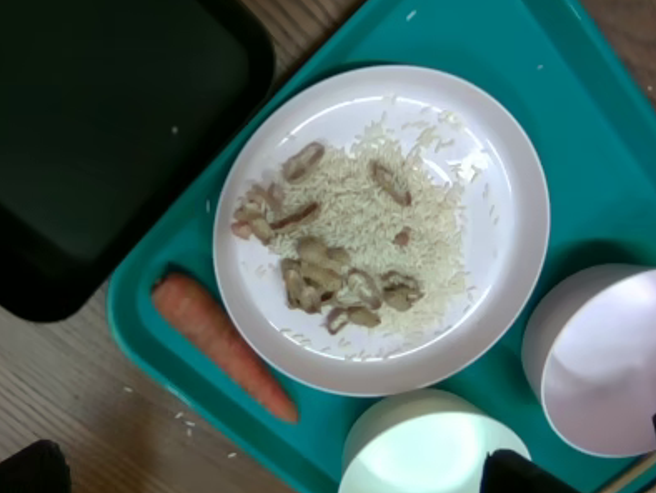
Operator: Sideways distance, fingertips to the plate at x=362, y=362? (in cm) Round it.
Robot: It comes to 5 centimeters right.
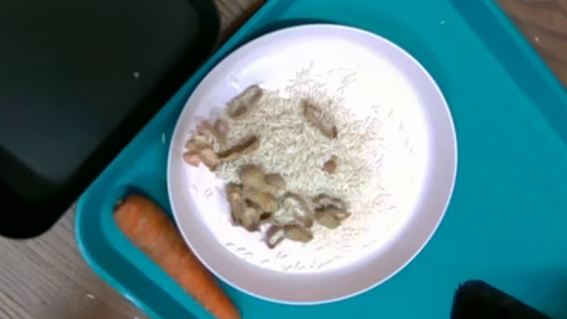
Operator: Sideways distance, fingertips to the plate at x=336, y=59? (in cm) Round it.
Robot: It comes to 7 centimeters right.
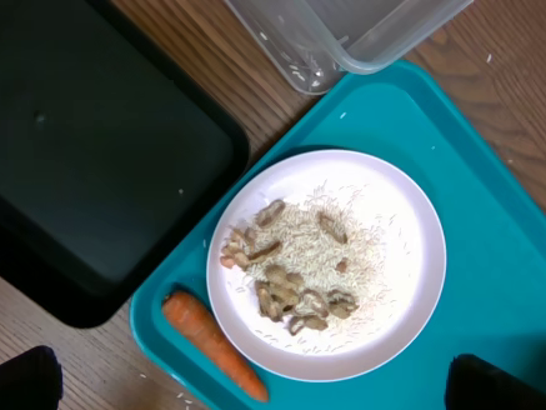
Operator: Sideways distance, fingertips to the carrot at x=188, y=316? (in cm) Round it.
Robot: It comes to 5 centimeters left.
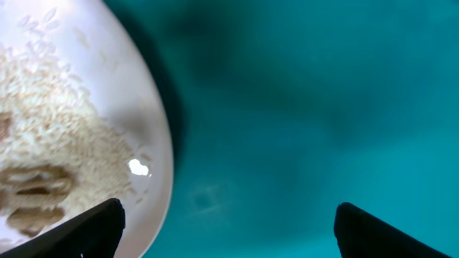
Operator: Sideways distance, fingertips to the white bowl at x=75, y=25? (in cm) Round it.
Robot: It comes to 7 centimeters left.
